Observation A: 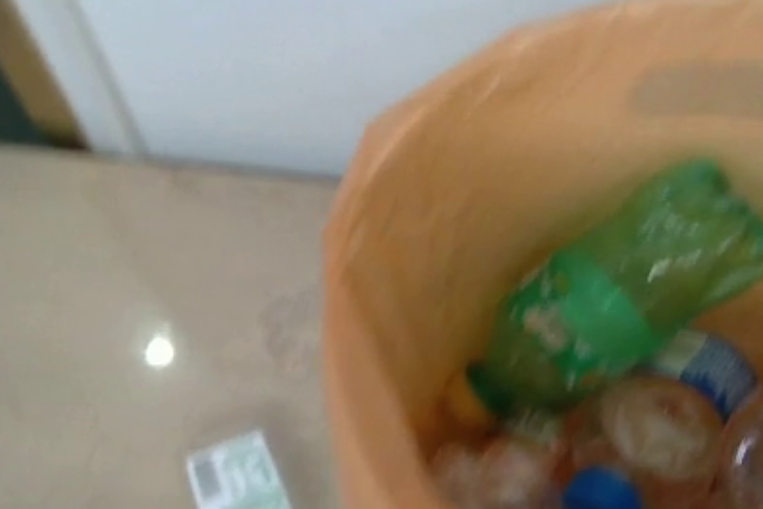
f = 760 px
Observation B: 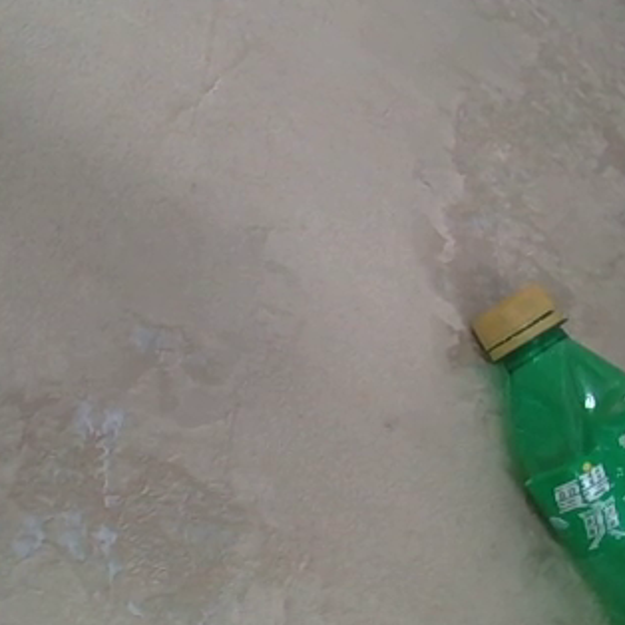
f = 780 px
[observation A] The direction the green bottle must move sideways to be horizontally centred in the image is left.
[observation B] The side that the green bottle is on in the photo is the right.
